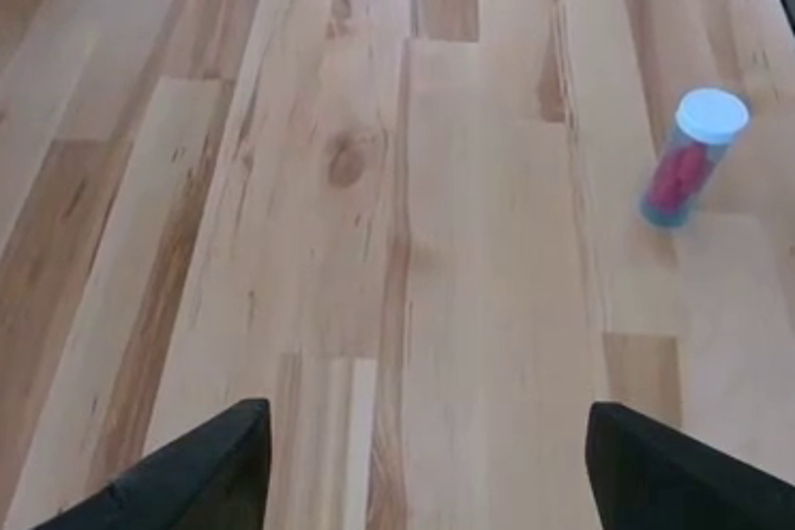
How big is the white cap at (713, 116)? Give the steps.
Real size ≈ 2.6 cm
Edges: (681, 101), (741, 130)
Size in pixels = sqrt((741 - 681)^2 + (130 - 101)^2) = 67 px
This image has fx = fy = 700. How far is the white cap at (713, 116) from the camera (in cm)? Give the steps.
Distance = focal length * real size / size in pixels = 700 * 2.6 / 67 = 27.2 cm
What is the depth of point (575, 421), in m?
0.275
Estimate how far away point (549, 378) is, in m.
0.285
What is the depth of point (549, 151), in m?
0.351
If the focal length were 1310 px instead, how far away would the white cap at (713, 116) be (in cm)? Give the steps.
Distance = focal length * real size / size in pixels = 1310 * 2.6 / 67 = 50.8 cm
